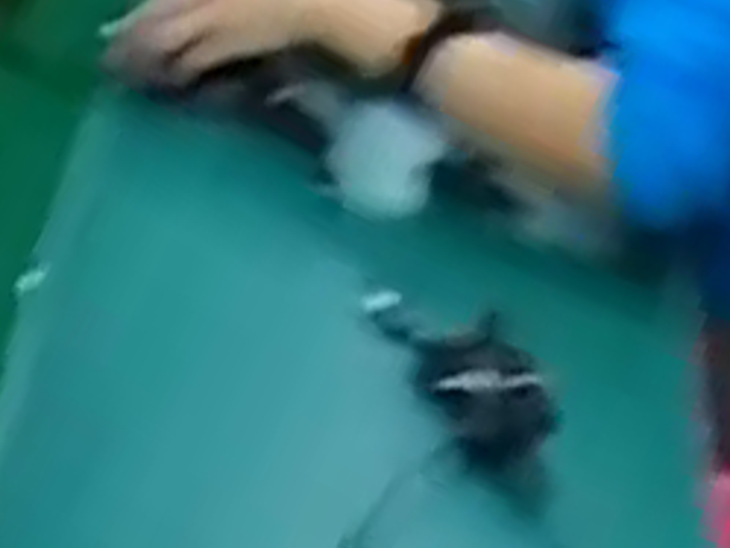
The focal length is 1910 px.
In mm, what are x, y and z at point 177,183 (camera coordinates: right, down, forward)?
(-100, -48, 1015)

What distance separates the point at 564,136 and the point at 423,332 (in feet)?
0.501

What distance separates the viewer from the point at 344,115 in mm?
1152

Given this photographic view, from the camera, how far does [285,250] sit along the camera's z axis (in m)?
1.002

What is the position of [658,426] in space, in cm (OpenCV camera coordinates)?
(13.6, 7.1, 90.7)

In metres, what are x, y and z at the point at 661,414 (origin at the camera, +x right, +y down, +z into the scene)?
(0.138, 0.066, 0.912)

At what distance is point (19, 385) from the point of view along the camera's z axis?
0.901m

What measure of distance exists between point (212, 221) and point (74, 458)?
0.582 feet

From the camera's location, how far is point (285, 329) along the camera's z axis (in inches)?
37.64

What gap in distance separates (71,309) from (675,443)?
11.51 inches

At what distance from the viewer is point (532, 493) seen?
35.02 inches

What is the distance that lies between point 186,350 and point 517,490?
0.570ft

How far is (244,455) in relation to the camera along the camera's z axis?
0.893m

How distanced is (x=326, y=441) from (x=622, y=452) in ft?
0.451

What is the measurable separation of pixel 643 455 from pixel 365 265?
7.54 inches

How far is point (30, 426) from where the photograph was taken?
0.878m

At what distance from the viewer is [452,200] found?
110.5cm

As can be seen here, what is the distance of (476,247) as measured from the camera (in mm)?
1039
